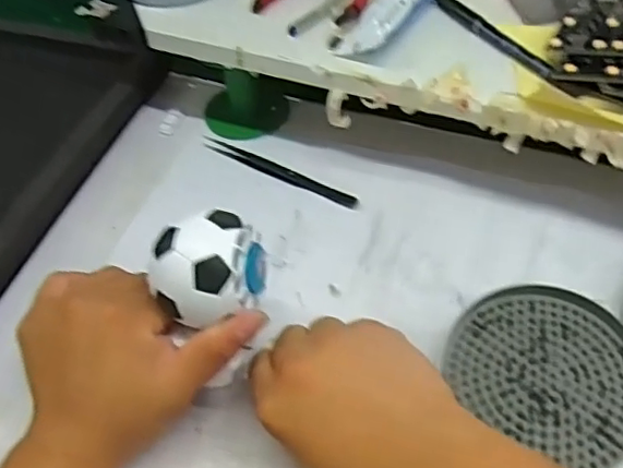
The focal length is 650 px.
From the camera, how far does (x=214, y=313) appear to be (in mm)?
330

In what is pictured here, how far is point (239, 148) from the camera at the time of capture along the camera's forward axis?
0.515m

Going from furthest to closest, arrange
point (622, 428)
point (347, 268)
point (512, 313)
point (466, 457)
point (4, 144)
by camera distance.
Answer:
point (4, 144) > point (347, 268) > point (512, 313) > point (622, 428) > point (466, 457)

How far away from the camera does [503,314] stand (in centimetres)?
39.4

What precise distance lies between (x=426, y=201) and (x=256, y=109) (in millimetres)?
159

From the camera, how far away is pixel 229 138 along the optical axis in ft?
1.722

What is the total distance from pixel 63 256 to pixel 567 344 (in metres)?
0.333

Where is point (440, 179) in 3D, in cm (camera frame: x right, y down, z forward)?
(9.5, -4.0, 47.7)

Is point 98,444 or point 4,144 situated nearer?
point 98,444

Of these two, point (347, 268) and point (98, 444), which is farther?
point (347, 268)

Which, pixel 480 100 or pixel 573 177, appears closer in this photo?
pixel 480 100

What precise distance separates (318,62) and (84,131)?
0.619ft

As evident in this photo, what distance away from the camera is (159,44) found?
1.591 feet

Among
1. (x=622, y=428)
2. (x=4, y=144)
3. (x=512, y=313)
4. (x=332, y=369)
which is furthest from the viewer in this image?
(x=4, y=144)

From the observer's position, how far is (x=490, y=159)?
0.478m

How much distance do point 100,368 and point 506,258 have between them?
0.261 m

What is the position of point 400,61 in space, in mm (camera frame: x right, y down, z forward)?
(60, -114, 430)

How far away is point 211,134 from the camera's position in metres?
0.527

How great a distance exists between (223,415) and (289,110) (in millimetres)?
264

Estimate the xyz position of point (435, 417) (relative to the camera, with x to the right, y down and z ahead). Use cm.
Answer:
(5.7, 8.4, 29.6)

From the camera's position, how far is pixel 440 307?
40.8 centimetres

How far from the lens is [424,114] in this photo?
427 millimetres

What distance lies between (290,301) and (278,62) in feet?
0.533
